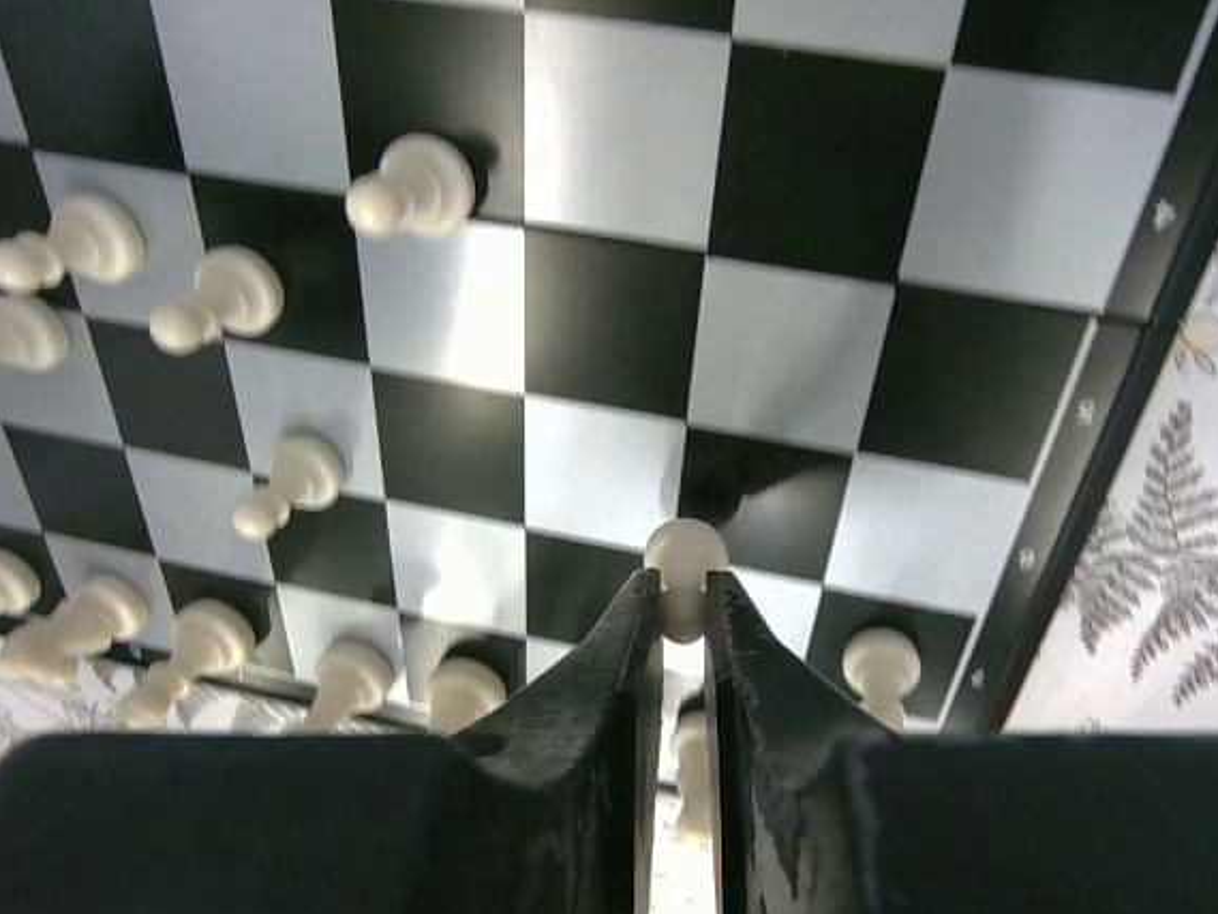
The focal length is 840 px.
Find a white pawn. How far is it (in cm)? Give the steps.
Pixel: (420, 189)
Edge pixels: (410, 135), (410, 232)
Size in pixels = 232 - 135 = 97 px
Real size ~ 1.6 cm
Distance = focal length * real size / size in pixels = 840 * 1.6 / 97 = 13.9 cm
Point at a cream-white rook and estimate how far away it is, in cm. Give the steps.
Pixel: (93, 240)
Edge pixels: (64, 200), (71, 273)
Size in pixels = sqrt((71 - 64)**2 + (273 - 200)**2) = 73 px
Real size ~ 1.4 cm
Distance = focal length * real size / size in pixels = 840 * 1.4 / 73 = 16.1 cm
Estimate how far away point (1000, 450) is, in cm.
14.9
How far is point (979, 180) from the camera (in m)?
0.127
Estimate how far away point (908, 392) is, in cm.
14.6
